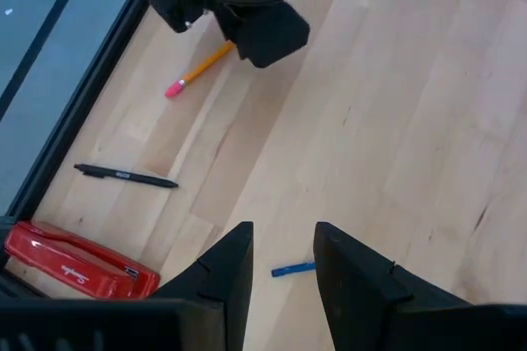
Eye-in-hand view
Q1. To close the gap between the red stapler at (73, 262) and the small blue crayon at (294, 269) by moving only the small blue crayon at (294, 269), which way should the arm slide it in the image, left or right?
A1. Left.

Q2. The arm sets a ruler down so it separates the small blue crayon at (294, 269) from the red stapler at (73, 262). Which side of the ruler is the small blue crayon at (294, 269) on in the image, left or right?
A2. Right.

